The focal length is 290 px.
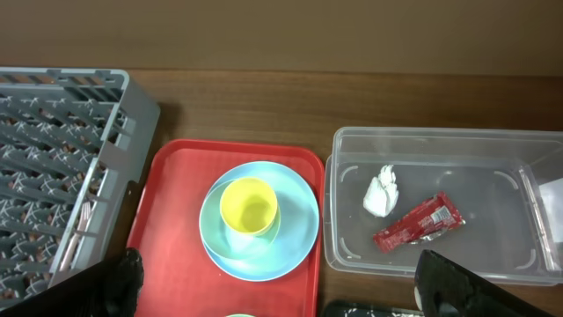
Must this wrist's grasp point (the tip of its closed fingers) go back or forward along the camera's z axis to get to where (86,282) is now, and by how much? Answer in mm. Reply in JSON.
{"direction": "back", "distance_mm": 26}

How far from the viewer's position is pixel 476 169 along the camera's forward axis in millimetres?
456

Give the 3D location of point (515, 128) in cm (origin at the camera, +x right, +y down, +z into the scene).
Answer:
(40.6, -5.0, 48.5)

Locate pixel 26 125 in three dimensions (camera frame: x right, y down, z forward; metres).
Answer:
(-0.469, -0.059, 0.526)

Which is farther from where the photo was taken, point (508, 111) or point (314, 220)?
point (508, 111)

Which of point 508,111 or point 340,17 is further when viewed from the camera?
point 508,111

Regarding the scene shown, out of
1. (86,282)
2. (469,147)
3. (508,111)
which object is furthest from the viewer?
(508,111)

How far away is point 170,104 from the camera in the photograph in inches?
22.56

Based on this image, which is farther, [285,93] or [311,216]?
[285,93]

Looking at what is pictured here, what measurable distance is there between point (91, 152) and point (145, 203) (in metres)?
0.17

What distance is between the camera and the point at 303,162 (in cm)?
49.2

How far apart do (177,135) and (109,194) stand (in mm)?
157

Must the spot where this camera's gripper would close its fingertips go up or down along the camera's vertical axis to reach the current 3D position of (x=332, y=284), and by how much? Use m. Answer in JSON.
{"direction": "down", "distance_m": 0.148}

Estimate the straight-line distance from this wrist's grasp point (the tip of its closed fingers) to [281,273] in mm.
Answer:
337

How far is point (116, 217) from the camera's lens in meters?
0.46

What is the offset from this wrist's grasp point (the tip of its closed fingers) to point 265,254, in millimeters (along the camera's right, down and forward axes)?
(-20, 112, 339)

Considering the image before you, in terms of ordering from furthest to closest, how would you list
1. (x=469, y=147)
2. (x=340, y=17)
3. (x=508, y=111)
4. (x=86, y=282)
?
(x=508, y=111) > (x=340, y=17) > (x=469, y=147) > (x=86, y=282)

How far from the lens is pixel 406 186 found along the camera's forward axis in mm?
457

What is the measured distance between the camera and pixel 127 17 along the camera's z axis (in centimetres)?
49.4

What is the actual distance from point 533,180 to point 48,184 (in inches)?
31.30

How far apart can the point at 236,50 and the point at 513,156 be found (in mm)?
488

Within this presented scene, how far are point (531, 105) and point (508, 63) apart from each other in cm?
8.3

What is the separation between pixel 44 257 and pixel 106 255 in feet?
0.35

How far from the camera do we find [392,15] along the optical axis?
1.441 ft

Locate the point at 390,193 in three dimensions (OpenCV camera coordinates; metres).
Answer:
(0.163, 0.053, 0.418)

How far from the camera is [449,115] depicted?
1.662 feet

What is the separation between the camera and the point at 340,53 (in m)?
0.52
